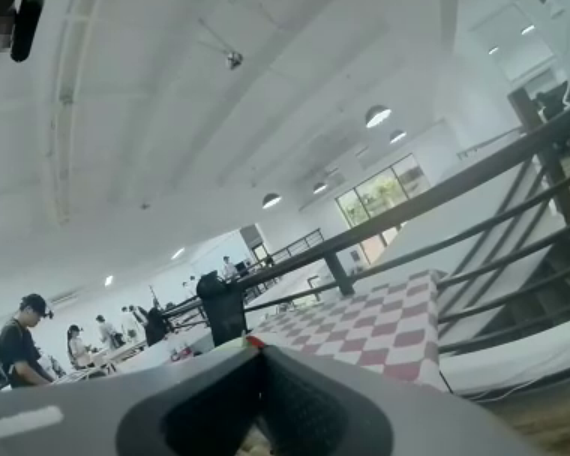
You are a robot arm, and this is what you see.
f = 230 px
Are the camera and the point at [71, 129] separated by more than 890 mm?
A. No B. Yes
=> B. Yes
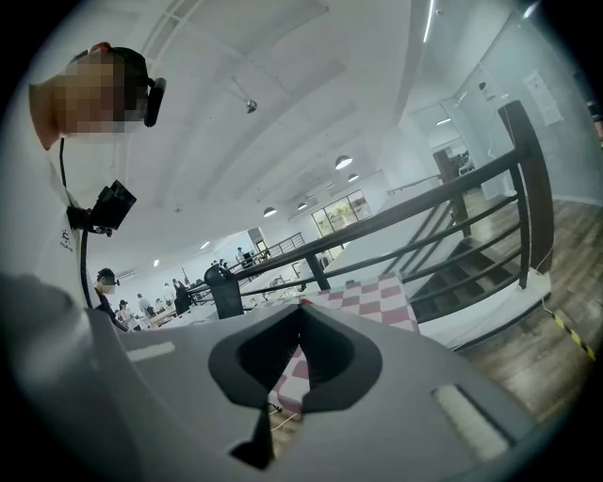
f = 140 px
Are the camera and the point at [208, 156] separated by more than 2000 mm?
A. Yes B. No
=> A. Yes
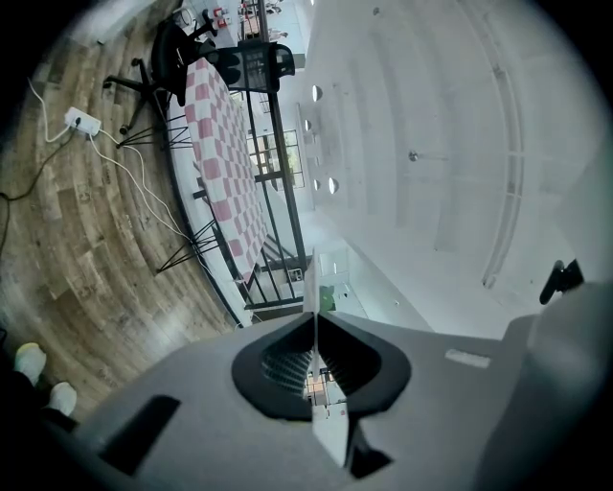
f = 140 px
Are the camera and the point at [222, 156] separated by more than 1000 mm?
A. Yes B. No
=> B. No
